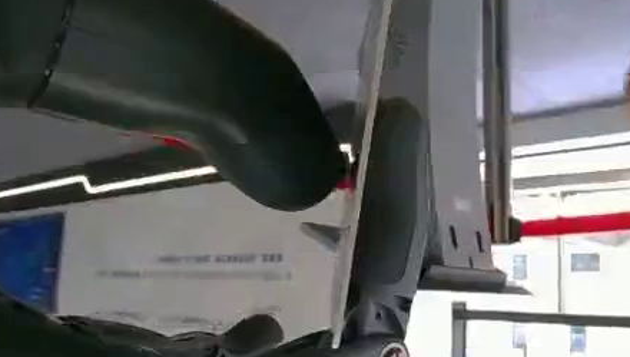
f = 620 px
Between the surface at (443, 304) and the surface at (171, 164), the one lying at greater depth is the surface at (171, 164).
Between the surface at (305, 281) and the surface at (569, 30), the one that comes first in depth is the surface at (569, 30).
The surface at (463, 232) has a depth from the camera of 1.26 metres.
As the crow flies, the surface at (597, 306) to the surface at (629, 200) is 0.75 metres.
